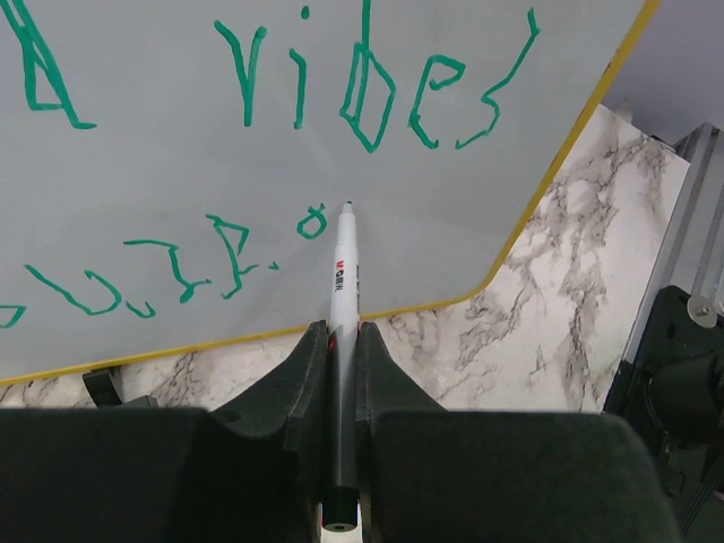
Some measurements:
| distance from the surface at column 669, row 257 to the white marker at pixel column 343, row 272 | 38.2 cm |
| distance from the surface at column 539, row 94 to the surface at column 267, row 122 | 11.9 cm |
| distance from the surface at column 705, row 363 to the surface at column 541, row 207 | 17.2 cm |
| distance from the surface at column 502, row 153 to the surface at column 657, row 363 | 25.2 cm |
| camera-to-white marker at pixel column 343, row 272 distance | 16.4 cm |
